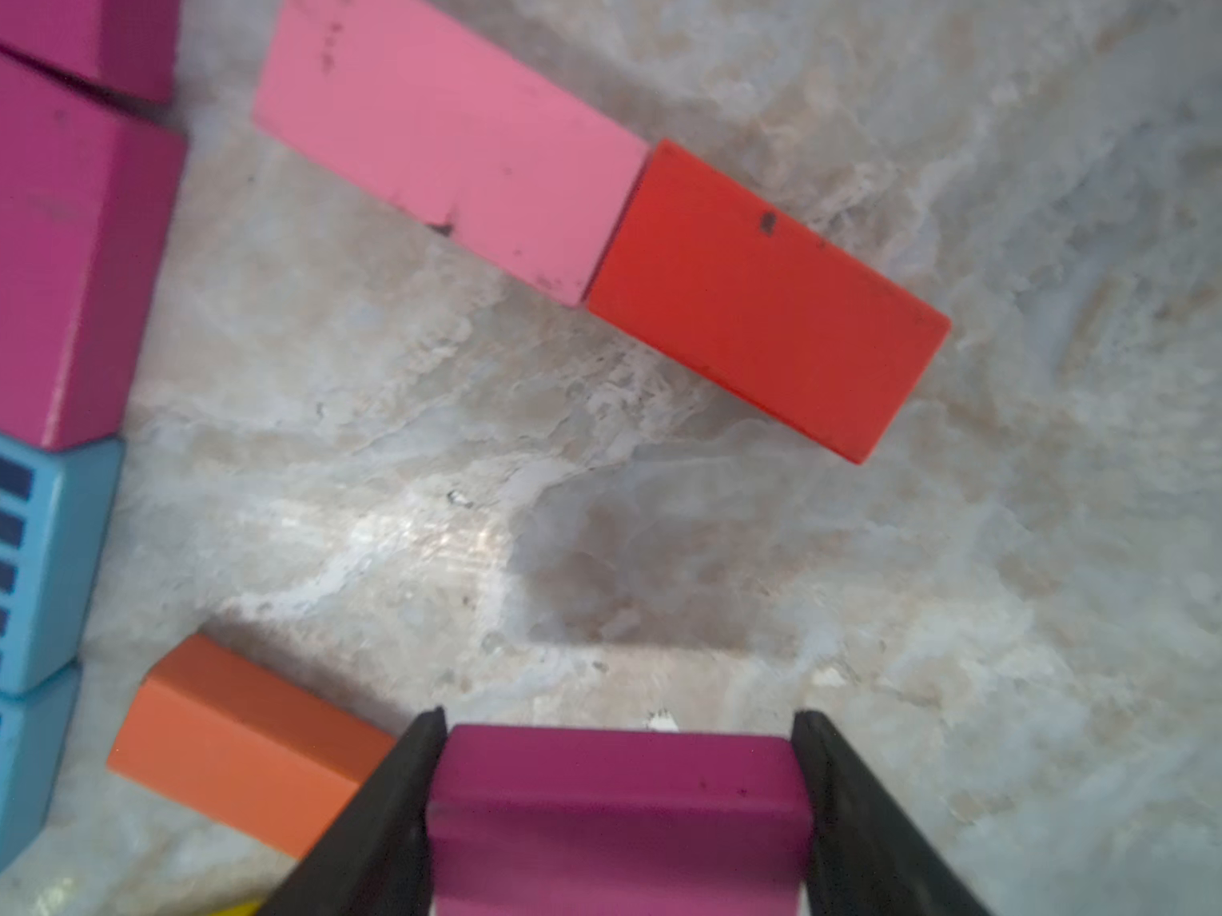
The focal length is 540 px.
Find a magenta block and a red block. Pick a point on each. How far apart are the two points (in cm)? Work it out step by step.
Magenta block: at (572, 821), depth ≈ 7.9 cm
Red block: at (722, 281), depth ≈ 9.7 cm
Difference across the image ≈ 8.3 cm
Depth difference = 9.7 − 7.9 = 1.8 cm
Distance = √(difference across the image² + depth difference²) = √(8.3² + 1.8²) = 8.5 cm
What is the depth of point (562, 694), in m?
0.137
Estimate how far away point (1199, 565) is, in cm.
13.1
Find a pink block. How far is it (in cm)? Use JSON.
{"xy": [391, 94], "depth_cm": 9.1}
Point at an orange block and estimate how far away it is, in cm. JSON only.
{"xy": [242, 747], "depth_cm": 12.3}
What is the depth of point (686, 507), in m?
0.124
